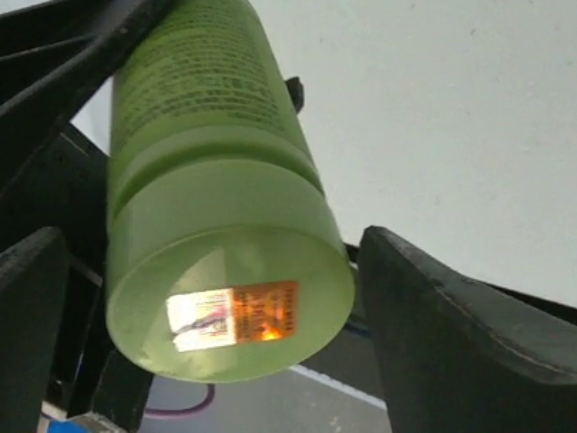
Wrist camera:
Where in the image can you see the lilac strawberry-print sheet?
not found

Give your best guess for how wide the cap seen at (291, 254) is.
0.046 m

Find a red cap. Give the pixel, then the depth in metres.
no red cap visible

